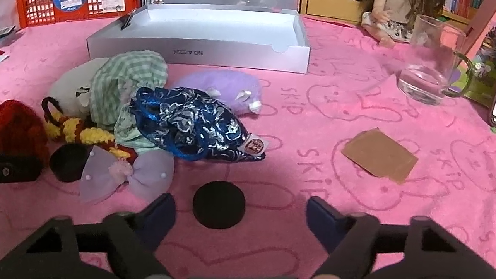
(1) Width across the black round disc @ (219, 200), please. Give it in mm.
Solution: 33 millimeters
